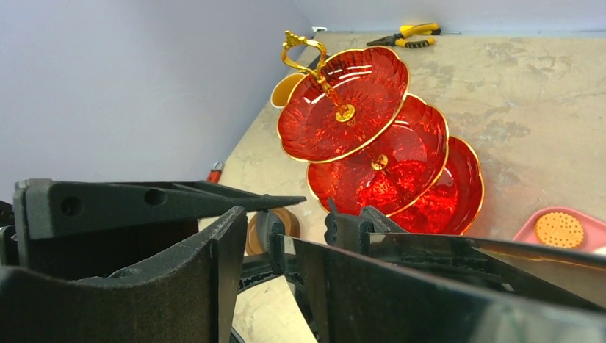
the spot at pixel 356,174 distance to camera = 17.8 inches
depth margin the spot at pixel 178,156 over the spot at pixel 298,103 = 15.6 inches
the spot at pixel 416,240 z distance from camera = 3.8 inches
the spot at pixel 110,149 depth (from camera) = 27.1 inches
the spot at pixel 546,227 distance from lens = 15.2 inches
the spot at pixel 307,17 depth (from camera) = 36.5 inches
